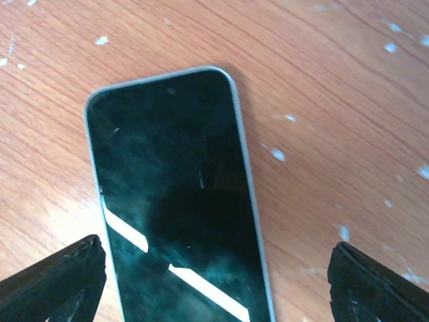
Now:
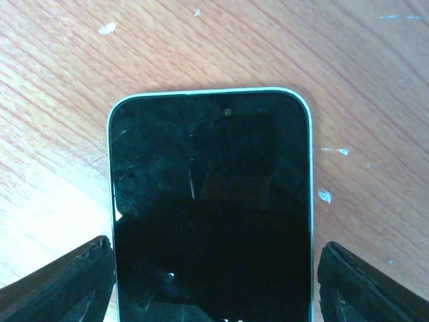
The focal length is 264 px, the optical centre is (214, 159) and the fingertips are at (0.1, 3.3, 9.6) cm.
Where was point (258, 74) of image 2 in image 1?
[216, 62]
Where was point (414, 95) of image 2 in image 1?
[344, 67]
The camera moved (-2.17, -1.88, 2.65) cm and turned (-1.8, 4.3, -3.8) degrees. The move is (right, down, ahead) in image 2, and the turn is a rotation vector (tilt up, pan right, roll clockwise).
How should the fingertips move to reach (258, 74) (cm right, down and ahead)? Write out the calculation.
Same point in image 1: (216, 62)
Lens distortion: small
Corrected for the turn = (216, 62) rotated by (1.8, -4.3, 3.8) degrees = (203, 52)
Shift in x = 203 - 258 = -55 px
Pixels from centre = 203 - 214 = -11 px
Depth = (focal length * move right - pixels from centre * move ahead) / shift = (264 * (-2.17) - (-11) * 2.65) / (-55) = (-572.88 - (-29.15)) / (-55) = -543.73 / (-55) = 9.9 cm
Right of the camera = (x - centre x) * depth / focal length = (258 - 214) * 9.9 / 264 = 1.7 cm
Down from the camera = (y - centre y) * depth / focal length = (74 - 159) * 9.9 / 264 = -3.2 cm
Offset = (right, down, depth) - fingertips = (1.7, -3.2, 9.9) - (0.1, 3.3, 9.6) = (1.6, -6.5, 0.3) cm
Would the fingertips close on that exact spot? no
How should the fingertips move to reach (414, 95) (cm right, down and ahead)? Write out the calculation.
Same point in image 1: (344, 67)
Lens distortion: small
Corrected for the turn = (344, 67) rotated by (1.8, -4.3, 3.8) degrees = (327, 69)
Shift in x = 327 - 414 = -87 px
Pixels from centre = 327 - 214 = 113 px
Depth = (focal length * move right - pixels from centre * move ahead) / shift = (264 * (-2.17) - 113 * 2.65) / (-87) = (-572.88 - 299.45) / (-87) = -872.33 / (-87) = 10.0 cm
Right of the camera = (x - centre x) * depth / focal length = (414 - 214) * 10.0 / 264 = 7.6 cm
Down from the camera = (y - centre y) * depth / focal length = (95 - 159) * 10.0 / 264 = -2.4 cm
Offset = (right, down, depth) - fingertips = (7.6, -2.4, 10.0) - (0.1, 3.3, 9.6) = (7.5, -5.7, 0.4) cm
Would the fingertips close on that exact spot? no
